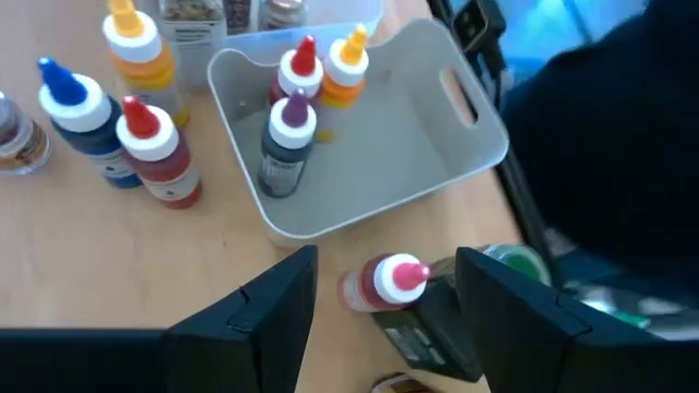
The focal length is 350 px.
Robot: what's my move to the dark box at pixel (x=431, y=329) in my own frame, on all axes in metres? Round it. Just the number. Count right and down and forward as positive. [0.04, 0.09, 0.07]
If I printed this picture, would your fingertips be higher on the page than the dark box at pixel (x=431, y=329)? yes
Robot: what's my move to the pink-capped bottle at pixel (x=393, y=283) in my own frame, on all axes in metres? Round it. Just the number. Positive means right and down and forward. [0.01, 0.06, 0.07]
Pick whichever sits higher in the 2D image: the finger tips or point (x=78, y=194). point (x=78, y=194)
